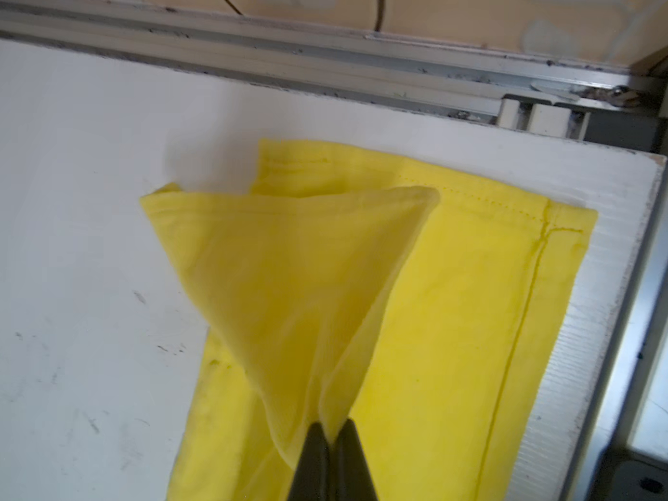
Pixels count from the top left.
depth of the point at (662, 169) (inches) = 7.0
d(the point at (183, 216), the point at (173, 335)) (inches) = 3.5
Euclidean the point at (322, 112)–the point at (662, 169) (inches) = 7.6
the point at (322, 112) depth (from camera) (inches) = 8.7
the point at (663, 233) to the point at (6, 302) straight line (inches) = 19.7
